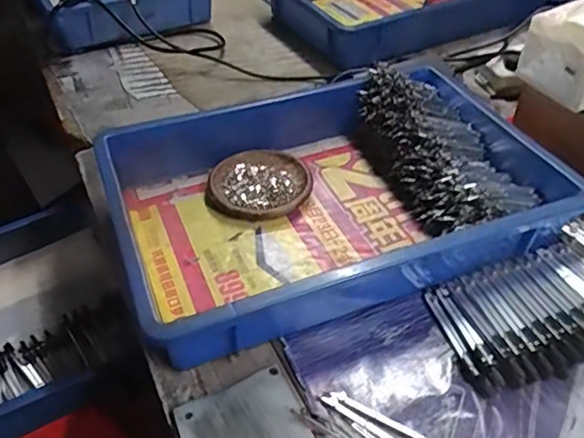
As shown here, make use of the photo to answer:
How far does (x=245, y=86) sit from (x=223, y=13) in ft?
0.975

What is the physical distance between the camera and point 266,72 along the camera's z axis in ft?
2.778

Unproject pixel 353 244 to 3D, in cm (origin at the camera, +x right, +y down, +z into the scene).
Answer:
(6.3, 2.7, 56.2)

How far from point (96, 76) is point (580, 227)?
67.7cm

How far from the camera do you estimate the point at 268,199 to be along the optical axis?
586mm

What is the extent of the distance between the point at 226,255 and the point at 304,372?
0.484 ft

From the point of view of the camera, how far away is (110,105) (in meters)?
0.760

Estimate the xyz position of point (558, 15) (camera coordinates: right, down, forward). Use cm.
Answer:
(26.9, -20.5, 55.5)

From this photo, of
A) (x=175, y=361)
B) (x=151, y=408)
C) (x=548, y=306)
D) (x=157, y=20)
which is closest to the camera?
(x=175, y=361)

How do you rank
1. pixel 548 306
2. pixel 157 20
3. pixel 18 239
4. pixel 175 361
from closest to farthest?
pixel 175 361 < pixel 548 306 < pixel 18 239 < pixel 157 20

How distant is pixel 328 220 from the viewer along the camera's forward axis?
582 mm

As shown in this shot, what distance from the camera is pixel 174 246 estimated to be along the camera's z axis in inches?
21.78

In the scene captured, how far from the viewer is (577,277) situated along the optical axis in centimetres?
51.1

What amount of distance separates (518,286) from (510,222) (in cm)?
6.2

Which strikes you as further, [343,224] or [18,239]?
[18,239]

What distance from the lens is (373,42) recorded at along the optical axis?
0.823 metres

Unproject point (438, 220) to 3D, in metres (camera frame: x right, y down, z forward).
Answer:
(0.149, 0.001, 0.556)

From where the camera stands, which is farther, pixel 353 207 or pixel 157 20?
pixel 157 20

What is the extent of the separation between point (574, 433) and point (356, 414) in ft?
0.551

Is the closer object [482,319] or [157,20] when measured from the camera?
[482,319]

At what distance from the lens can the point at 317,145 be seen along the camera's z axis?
67.6 centimetres

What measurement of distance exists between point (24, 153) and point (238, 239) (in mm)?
1091

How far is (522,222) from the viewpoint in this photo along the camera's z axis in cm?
49.0
